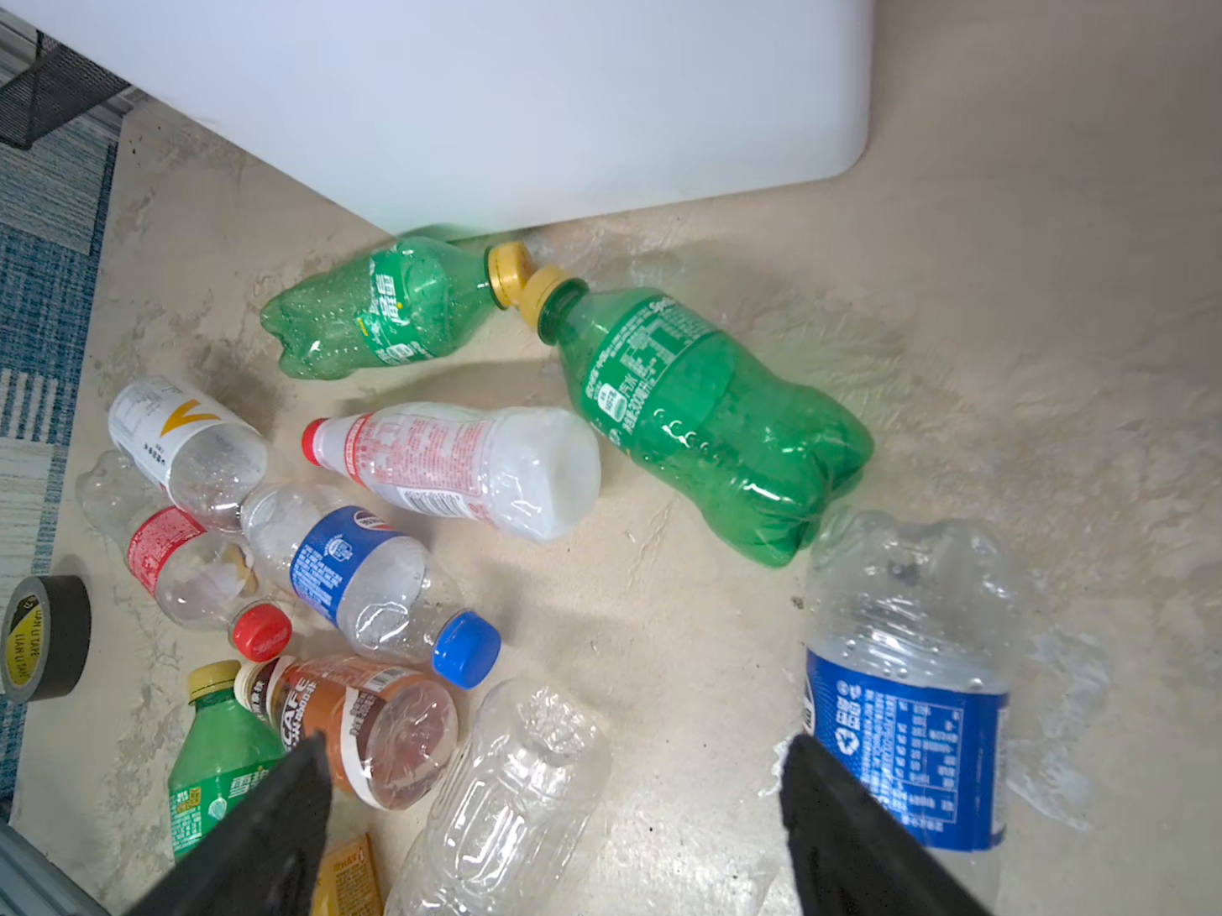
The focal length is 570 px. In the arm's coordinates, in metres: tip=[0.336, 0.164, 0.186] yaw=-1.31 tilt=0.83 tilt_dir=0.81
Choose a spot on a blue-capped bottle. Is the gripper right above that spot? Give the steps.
Blue-capped bottle: at (920, 594)
Where the gripper would land: (752, 664)
Gap right in the picture ≈ 0.061 m
Gap up in the picture ≈ 0.027 m
Picture right, in the arm's axes = (cos(yaw), sin(yaw)) = (cos(-1.31), sin(-1.31)) = (0.258, -0.966)
Picture up, in the arm's axes = (-sin(yaw), cos(yaw)) = (0.966, 0.258)
Move = gap right · picture right + gap up · picture up = 0.061 · (0.258, -0.966) + 0.027 · (0.966, 0.258) = (0.042, -0.052) m
Goal = tip + move = (0.336, 0.164) + (0.042, -0.052) = (0.378, 0.112) m
Distance to move = √(0.042² + (-0.052)²) = 0.067 m
Lined up (within 0.02 m)? 0.067 ≥ 0.02, so no
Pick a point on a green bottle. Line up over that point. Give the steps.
Green bottle: at (746, 440)
Where the gripper would land: (752, 664)
Gap right in the picture ≈ 0.016 m
Gap up in the picture ≈ 0.075 m
Picture right, in the arm's axes = (cos(yaw), sin(yaw)) = (cos(-1.31), sin(-1.31)) = (0.258, -0.966)
Picture up, in the arm's axes = (-sin(yaw), cos(yaw)) = (0.966, 0.258)
Move = gap right · picture right + gap up · picture up = 0.016 · (0.258, -0.966) + 0.075 · (0.966, 0.258) = (0.077, 0.004) m
Goal = tip + move = (0.336, 0.164) + (0.077, 0.004) = (0.413, 0.168) m
Distance to move = √(0.077² + 0.004²) = 0.077 m
Lined up already (within 0.02 m)? 0.077 ≥ 0.02, so no
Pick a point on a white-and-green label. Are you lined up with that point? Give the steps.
White-and-green label: at (657, 332)
Where the gripper would land: (752, 664)
Gap right in the picture ≈ -0.013 m
Gap up in the picture ≈ 0.118 m
Picture right, in the arm's axes = (cos(yaw), sin(yaw)) = (cos(-1.31), sin(-1.31)) = (0.258, -0.966)
Picture up, in the arm's axes = (-sin(yaw), cos(yaw)) = (0.966, 0.258)
Move = gap right · picture right + gap up · picture up = -0.013 · (0.258, -0.966) + 0.118 · (0.966, 0.258) = (0.111, 0.043) m
Goal = tip + move = (0.336, 0.164) + (0.111, 0.043) = (0.447, 0.207) m
Distance to move = √(0.111² + 0.043²) = 0.119 m
Lined up (within 0.02 m)? 0.119 ≥ 0.02, so no
